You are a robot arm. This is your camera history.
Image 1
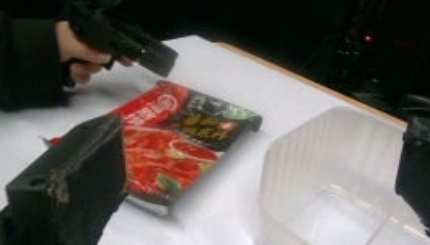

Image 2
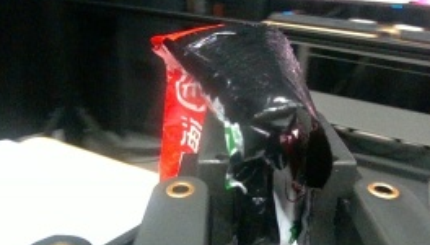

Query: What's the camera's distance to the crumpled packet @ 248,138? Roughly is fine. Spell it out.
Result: eight centimetres
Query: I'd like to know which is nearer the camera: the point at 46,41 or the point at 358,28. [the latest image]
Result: the point at 358,28
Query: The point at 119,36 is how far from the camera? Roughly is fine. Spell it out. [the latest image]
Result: one hundred fifty-three centimetres
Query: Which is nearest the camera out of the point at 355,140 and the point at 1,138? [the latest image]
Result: the point at 1,138
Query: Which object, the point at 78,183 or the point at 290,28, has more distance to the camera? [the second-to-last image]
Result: the point at 290,28
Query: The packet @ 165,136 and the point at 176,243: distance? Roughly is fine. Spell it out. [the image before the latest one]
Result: twelve centimetres
